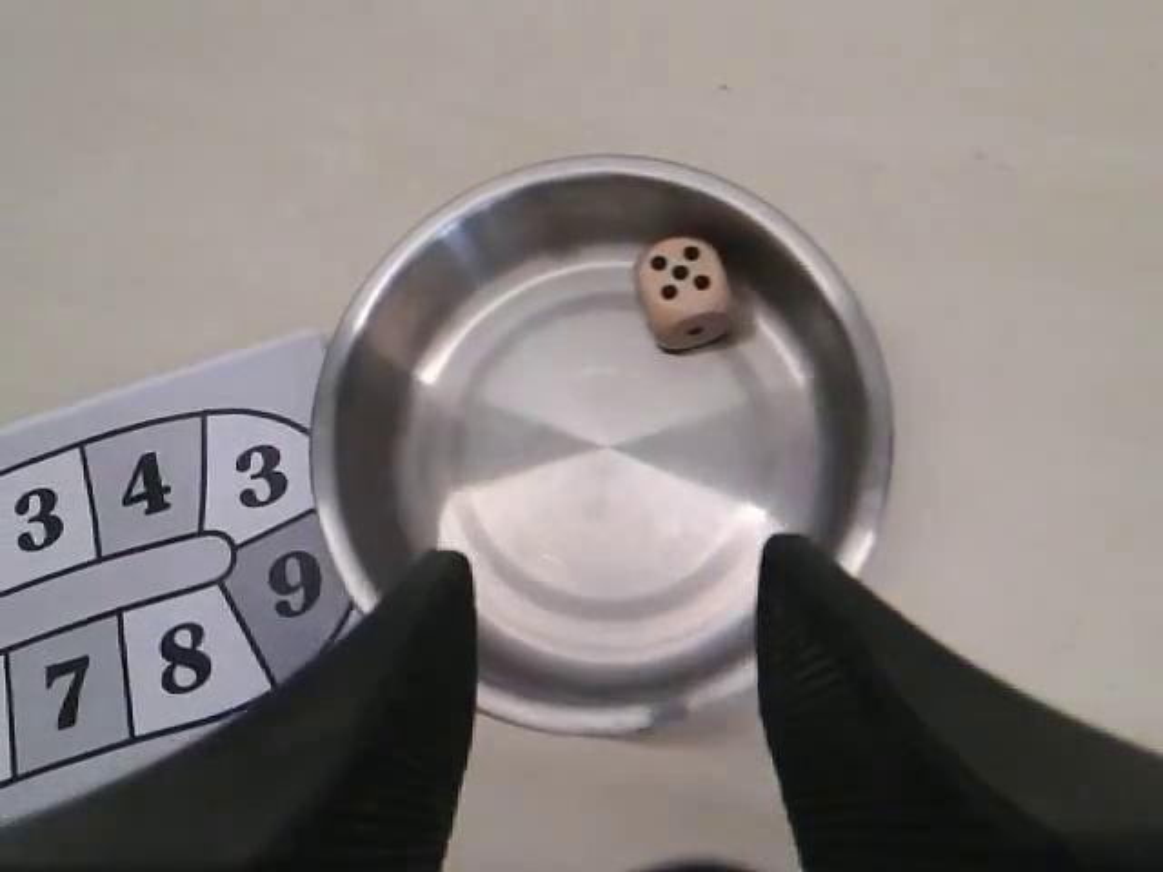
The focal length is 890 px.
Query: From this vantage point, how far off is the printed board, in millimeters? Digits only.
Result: 328
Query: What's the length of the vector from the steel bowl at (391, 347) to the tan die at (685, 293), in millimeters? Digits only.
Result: 103
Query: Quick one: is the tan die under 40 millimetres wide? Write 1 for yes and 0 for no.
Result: 1
